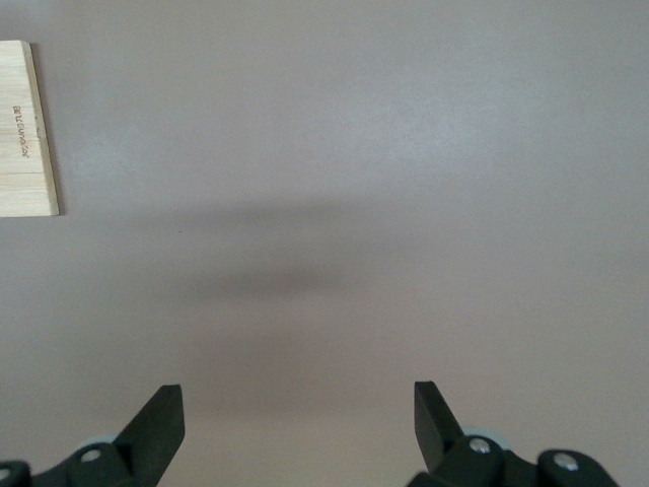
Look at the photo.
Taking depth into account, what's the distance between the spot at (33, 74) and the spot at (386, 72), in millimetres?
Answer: About 486 mm
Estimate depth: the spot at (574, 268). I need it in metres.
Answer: About 0.541 m
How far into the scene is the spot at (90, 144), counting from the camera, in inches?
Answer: About 22.2 in
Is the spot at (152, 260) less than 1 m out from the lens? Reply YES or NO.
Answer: YES
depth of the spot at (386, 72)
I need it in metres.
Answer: About 0.510 m
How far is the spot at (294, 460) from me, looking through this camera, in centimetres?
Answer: About 64.8 cm
